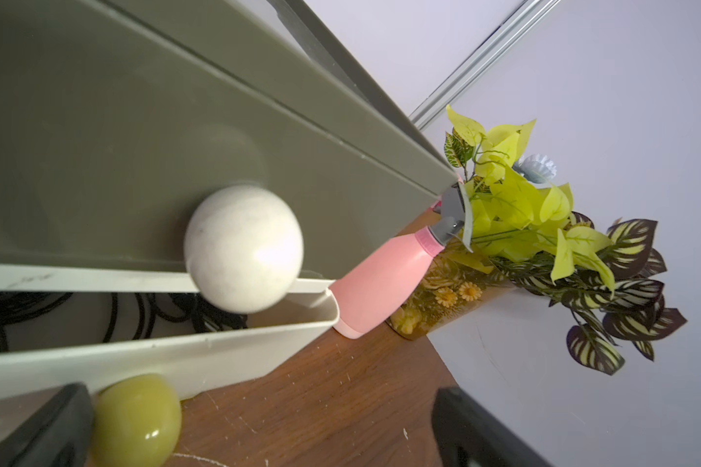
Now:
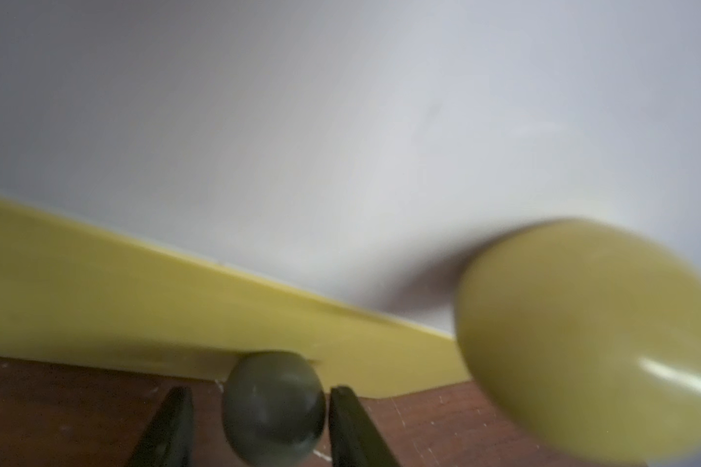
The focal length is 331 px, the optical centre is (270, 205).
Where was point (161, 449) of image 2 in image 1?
moved
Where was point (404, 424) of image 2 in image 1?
[214, 406]
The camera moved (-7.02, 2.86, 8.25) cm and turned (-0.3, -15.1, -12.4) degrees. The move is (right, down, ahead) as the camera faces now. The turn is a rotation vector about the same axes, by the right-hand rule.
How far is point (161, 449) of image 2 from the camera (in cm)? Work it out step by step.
Same point in image 1: it moved, so can't triangulate
Depth by eye: about 6.9 cm
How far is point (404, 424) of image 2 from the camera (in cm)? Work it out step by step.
Same point in image 1: (214, 406)
Lens distortion: small, but non-square pixels can throw off triangulation
Depth by eye: about 16.2 cm
